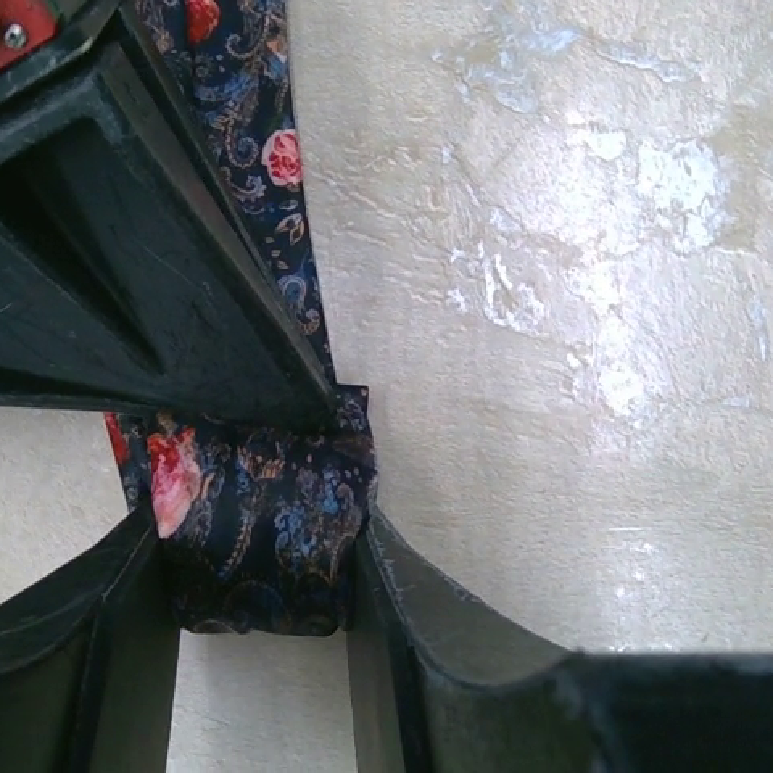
Question: Do you know how far the fingertips are from the fabric at (x=256, y=490)? Write numbers in words.
Answer: Three centimetres.

